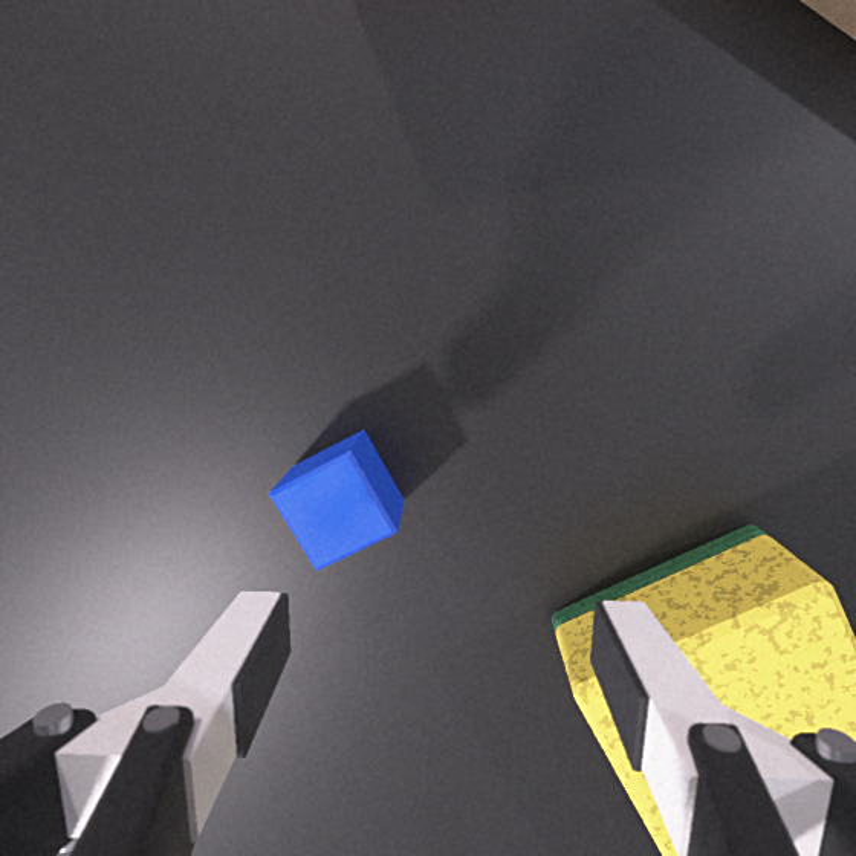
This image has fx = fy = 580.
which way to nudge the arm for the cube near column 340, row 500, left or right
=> left
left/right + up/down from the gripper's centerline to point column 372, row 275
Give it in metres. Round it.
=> left: 0.02 m, up: 0.07 m
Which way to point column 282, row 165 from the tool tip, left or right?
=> left
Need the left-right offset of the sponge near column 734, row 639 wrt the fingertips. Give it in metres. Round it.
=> right: 0.07 m
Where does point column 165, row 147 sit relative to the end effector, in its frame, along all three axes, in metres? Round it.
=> left: 0.07 m, up: 0.10 m, forward: 0.05 m
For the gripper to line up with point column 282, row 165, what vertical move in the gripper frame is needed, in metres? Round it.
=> up: 0.10 m
